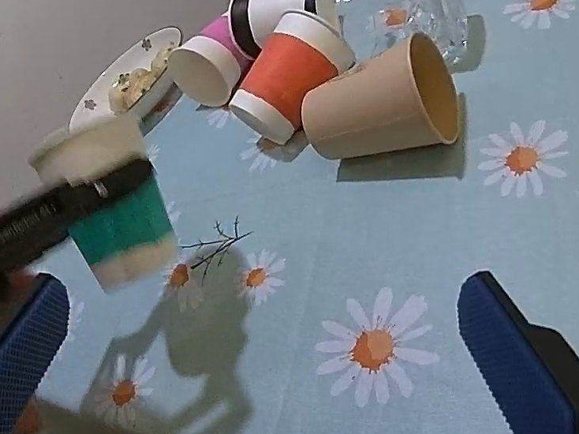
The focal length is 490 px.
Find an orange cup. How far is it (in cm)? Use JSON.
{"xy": [290, 80], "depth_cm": 35.9}
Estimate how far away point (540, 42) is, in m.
0.290
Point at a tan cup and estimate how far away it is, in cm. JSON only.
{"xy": [385, 104], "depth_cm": 26.7}
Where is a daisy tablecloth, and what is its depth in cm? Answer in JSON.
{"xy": [543, 254], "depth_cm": 20.3}
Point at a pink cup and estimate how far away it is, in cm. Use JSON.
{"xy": [207, 65], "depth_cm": 45.6}
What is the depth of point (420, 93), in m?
0.278
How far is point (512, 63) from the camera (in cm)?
29.5
